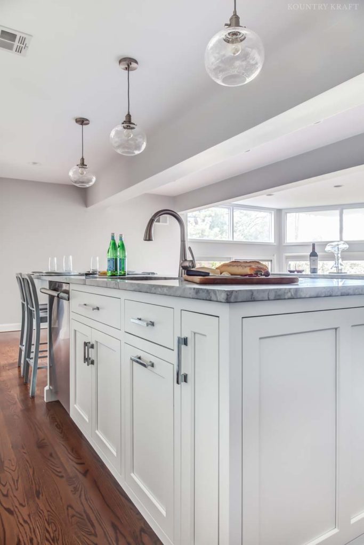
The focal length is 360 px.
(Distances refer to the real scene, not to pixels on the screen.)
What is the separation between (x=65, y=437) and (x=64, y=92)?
9.45 ft

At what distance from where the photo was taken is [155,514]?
4.12ft

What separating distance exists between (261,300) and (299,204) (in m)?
7.93

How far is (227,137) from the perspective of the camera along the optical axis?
3.18 meters

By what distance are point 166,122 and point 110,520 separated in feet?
12.1

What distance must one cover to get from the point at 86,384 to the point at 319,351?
1318 millimetres

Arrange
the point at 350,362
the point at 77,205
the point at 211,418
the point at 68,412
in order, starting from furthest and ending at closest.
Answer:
the point at 77,205 → the point at 68,412 → the point at 350,362 → the point at 211,418

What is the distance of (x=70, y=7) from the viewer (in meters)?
2.24

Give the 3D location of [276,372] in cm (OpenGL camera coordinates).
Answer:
(26, -28, -100)

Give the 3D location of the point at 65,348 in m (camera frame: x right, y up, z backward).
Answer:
(-0.75, -0.49, -2.34)

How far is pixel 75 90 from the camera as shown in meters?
3.25

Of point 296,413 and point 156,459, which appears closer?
point 296,413

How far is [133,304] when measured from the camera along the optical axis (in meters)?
1.42

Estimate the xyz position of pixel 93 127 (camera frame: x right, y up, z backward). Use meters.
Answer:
(-0.99, 1.63, -4.05)

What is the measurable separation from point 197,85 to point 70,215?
4101mm

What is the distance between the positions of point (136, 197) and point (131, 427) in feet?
20.2

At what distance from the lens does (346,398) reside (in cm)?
114

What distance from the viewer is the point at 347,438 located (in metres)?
1.15

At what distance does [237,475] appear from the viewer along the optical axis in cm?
91

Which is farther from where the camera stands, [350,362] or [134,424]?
[134,424]

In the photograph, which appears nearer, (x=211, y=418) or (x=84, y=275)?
(x=211, y=418)

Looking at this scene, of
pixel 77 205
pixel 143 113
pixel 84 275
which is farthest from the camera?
pixel 77 205

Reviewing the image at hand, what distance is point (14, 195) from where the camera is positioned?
611 cm
